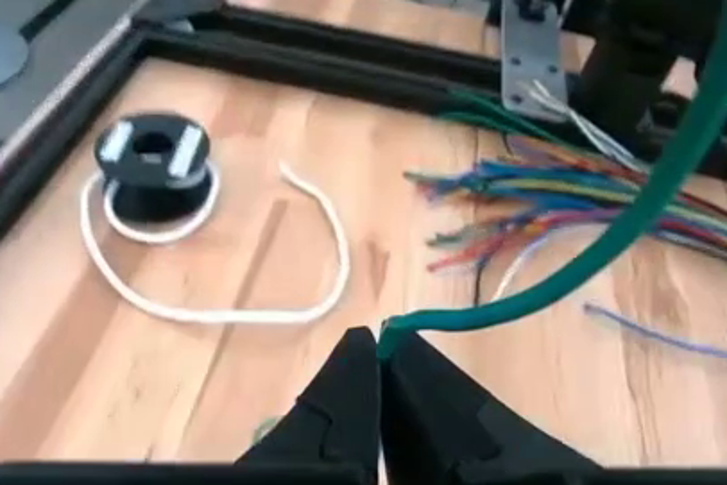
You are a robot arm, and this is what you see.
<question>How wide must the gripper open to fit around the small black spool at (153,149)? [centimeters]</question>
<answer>roughly 5.9 centimeters</answer>
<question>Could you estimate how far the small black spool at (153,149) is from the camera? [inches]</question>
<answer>roughly 14.0 inches</answer>
